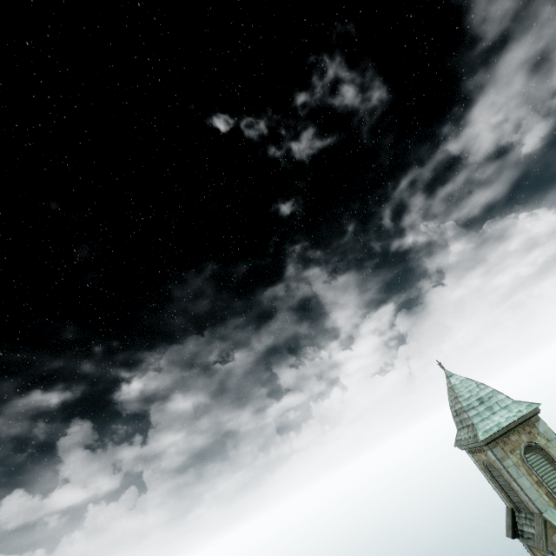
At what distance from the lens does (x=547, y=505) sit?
19000mm

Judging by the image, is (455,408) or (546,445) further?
(455,408)

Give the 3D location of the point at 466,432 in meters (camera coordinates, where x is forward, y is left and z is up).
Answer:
(23.95, -16.21, -13.29)

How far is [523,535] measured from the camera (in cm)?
2083

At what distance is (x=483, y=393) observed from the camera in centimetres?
2403

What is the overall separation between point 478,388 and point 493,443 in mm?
4378

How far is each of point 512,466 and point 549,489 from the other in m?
2.16

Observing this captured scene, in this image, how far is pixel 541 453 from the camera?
811 inches

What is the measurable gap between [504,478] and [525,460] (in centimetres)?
219

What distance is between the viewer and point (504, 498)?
2258 cm

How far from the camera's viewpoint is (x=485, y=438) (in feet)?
69.6

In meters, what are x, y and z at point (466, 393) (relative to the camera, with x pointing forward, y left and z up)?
(24.48, -16.57, -10.14)

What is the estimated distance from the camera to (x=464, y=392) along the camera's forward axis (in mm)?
24594

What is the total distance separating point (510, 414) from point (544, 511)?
5.92m

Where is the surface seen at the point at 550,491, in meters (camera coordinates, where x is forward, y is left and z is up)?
(19.30, -18.90, -14.80)

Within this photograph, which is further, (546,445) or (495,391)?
(495,391)

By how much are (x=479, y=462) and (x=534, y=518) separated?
181 inches

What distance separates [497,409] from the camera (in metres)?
22.9

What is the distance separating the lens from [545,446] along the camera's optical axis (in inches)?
816

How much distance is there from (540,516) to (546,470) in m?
3.02
